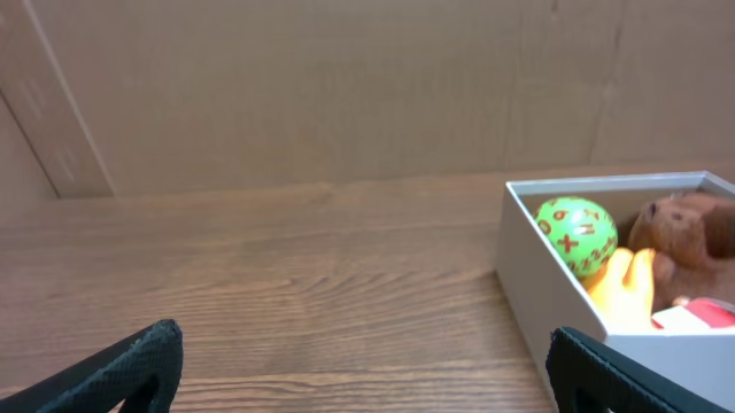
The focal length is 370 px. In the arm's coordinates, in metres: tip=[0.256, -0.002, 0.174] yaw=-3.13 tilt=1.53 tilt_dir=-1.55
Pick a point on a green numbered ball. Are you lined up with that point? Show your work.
Green numbered ball: at (575, 223)
Going straight down, the gripper lands: below the picture
Error right in the picture ≈ 0.152 m
Error up in the picture ≈ 0.174 m
Picture right, in the arm's axes = (cos(yaw), sin(yaw)) = (cos(-3.13), sin(-3.13)) = (-1.000, -0.012)
Picture up, in the arm's axes = (-sin(yaw), cos(yaw)) = (0.012, -1.000)
Move = error right · picture right + error up · picture up = 0.152 · (-1.000, -0.012) + 0.174 · (0.012, -1.000) = (-0.150, -0.176) m
Goal = tip + move = (0.256, -0.002) + (-0.150, -0.176) = (0.106, -0.178) m
Length of the move = √((-0.150)² + (-0.176)²) = 0.231 m
Lined up (within 0.02 m)? 0.231 ≥ 0.02, so no
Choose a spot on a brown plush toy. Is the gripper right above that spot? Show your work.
Brown plush toy: at (685, 223)
Going straight down, the gripper lands: below the picture
Error right in the picture ≈ 0.235 m
Error up in the picture ≈ 0.174 m
Picture right, in the arm's axes = (cos(yaw), sin(yaw)) = (cos(-3.13), sin(-3.13)) = (-1.000, -0.012)
Picture up, in the arm's axes = (-sin(yaw), cos(yaw)) = (0.012, -1.000)
Move = error right · picture right + error up · picture up = 0.235 · (-1.000, -0.012) + 0.174 · (0.012, -1.000) = (-0.233, -0.177) m
Goal = tip + move = (0.256, -0.002) + (-0.233, -0.177) = (0.023, -0.179) m
Length of the move = √((-0.233)² + (-0.177)²) = 0.293 m
Lined up (within 0.02 m)? 0.293 ≥ 0.02, so no
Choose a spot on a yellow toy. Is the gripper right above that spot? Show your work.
Yellow toy: at (618, 287)
Going straight down, the gripper lands: below the picture
Error right in the picture ≈ 0.180 m
Error up in the picture ≈ 0.148 m
Picture right, in the arm's axes = (cos(yaw), sin(yaw)) = (cos(-3.13), sin(-3.13)) = (-1.000, -0.012)
Picture up, in the arm's axes = (-sin(yaw), cos(yaw)) = (0.012, -1.000)
Move = error right · picture right + error up · picture up = 0.180 · (-1.000, -0.012) + 0.148 · (0.012, -1.000) = (-0.178, -0.150) m
Goal = tip + move = (0.256, -0.002) + (-0.178, -0.150) = (0.078, -0.152) m
Length of the move = √((-0.178)² + (-0.150)²) = 0.233 m
Lined up (within 0.02 m)? 0.233 ≥ 0.02, so no
